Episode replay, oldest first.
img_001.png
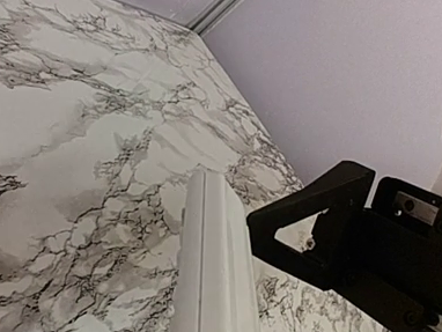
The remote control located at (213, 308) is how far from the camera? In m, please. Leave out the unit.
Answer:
0.09
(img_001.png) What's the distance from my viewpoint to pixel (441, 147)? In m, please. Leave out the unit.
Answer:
0.64
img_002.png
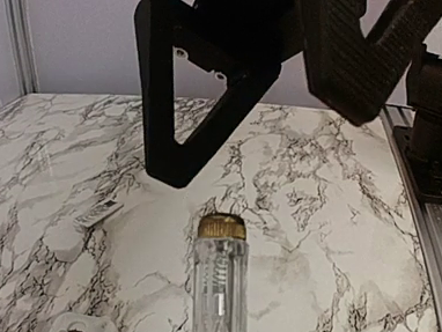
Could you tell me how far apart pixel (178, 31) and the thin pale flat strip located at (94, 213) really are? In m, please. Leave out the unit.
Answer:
0.28
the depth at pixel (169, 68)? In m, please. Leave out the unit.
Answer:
0.14
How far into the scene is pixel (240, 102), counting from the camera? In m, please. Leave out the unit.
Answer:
0.15
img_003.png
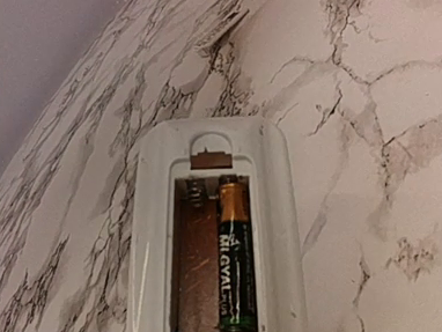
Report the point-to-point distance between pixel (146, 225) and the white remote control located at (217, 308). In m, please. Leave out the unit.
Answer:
0.03
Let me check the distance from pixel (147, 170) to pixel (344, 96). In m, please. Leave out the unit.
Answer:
0.11
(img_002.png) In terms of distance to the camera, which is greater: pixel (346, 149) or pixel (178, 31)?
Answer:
pixel (346, 149)
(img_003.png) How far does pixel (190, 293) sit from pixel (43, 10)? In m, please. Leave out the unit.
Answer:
0.67
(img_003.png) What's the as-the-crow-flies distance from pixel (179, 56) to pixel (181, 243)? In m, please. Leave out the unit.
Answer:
0.26
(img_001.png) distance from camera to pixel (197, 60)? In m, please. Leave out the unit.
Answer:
0.70
